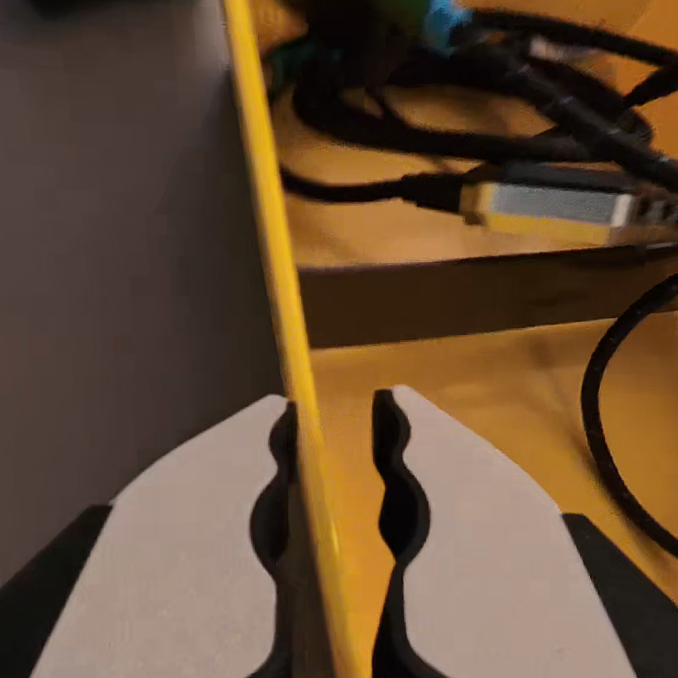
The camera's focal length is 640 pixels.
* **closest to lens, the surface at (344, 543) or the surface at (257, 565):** The surface at (257, 565).
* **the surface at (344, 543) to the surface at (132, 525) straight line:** 15.7 centimetres.
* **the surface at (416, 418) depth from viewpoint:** 11.5 centimetres.
